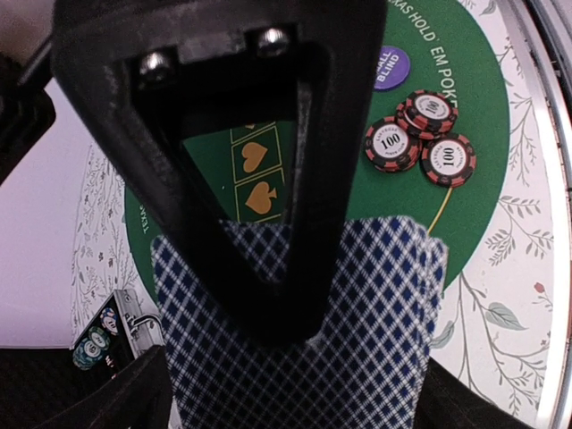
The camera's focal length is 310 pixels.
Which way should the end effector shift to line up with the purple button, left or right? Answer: The purple button is positioned to the gripper's right.
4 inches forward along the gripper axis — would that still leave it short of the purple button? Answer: yes
